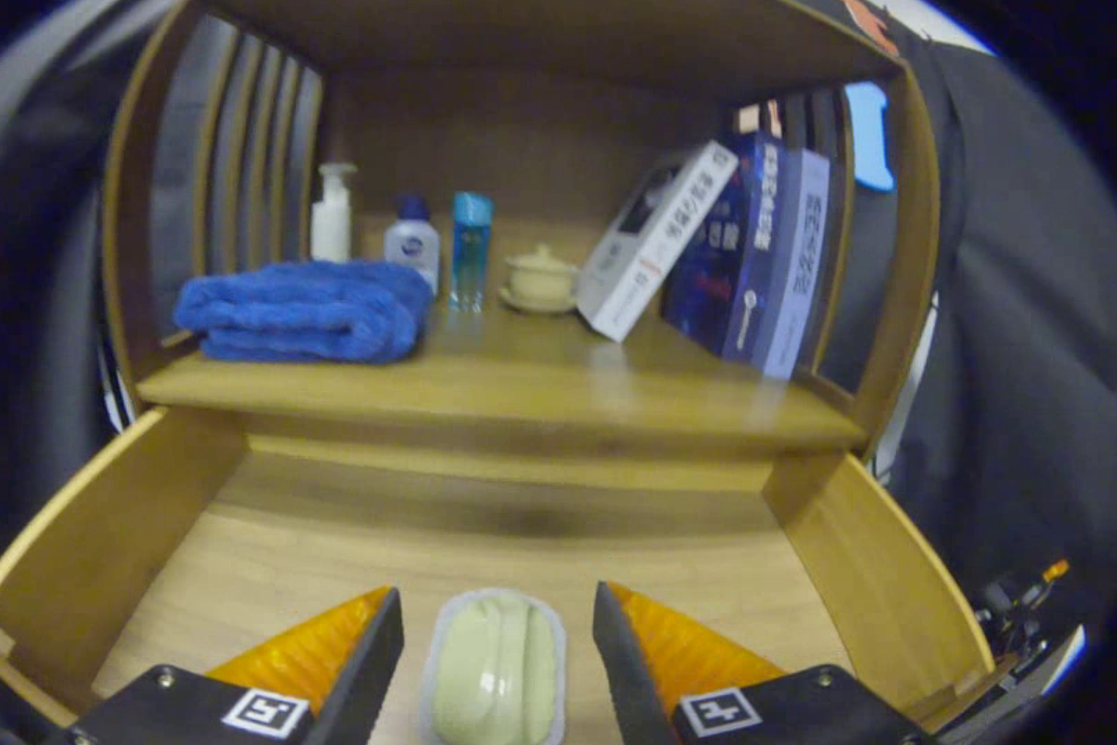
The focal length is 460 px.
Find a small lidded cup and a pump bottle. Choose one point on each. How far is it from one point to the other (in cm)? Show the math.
Small lidded cup: at (539, 278), depth ≈ 44.9 cm
Pump bottle: at (329, 216), depth ≈ 43.1 cm
Offset across the image ≈ 24.7 cm
Depth offset = 44.9 − 43.1 = 1.8 cm
Straight-line distance = √(offset across the image² + depth offset²) = √(24.7² + 1.8²) = 24.8 cm
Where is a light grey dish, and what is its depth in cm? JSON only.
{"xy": [495, 676], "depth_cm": 20.5}
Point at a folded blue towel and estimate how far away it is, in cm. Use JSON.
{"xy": [304, 307], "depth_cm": 27.3}
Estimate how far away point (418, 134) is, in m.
0.448
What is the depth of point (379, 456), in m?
0.376
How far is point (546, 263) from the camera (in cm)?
44.8
